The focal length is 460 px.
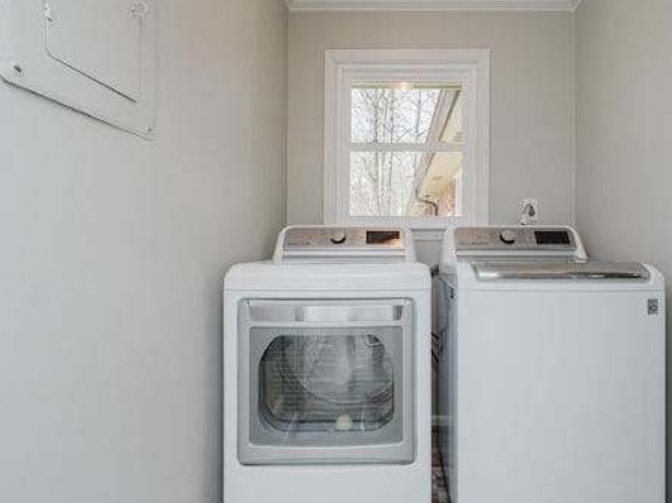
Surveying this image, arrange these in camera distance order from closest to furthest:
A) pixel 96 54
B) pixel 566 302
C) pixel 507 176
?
pixel 96 54 → pixel 566 302 → pixel 507 176

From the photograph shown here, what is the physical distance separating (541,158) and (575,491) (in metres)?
1.78

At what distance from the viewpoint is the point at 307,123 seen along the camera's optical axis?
268 cm

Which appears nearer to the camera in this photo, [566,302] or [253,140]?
[566,302]

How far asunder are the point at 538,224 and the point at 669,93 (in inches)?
41.7

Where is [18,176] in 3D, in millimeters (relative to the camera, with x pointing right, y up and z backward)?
(-503, 119, -785)

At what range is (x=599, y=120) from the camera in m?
2.18

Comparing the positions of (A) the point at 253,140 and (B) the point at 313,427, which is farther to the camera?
(A) the point at 253,140

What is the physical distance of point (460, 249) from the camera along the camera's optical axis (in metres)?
2.07

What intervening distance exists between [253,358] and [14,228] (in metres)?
0.86

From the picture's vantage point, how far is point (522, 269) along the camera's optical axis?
145 centimetres

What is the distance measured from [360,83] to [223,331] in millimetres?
1785

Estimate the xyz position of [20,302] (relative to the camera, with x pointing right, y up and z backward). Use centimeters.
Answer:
(-50, -8, -78)

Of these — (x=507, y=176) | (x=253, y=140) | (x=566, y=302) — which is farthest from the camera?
(x=507, y=176)

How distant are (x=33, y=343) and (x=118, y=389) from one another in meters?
0.27

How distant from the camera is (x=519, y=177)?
8.36ft

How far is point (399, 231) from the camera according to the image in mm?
2179

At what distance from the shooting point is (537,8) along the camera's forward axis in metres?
2.53

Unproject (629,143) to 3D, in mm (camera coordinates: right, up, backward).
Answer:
(1252, 461, -1873)

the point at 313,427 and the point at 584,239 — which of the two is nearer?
the point at 313,427

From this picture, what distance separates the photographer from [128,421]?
1063mm

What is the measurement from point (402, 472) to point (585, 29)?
2382 mm

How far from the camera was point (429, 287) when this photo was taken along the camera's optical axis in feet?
4.86
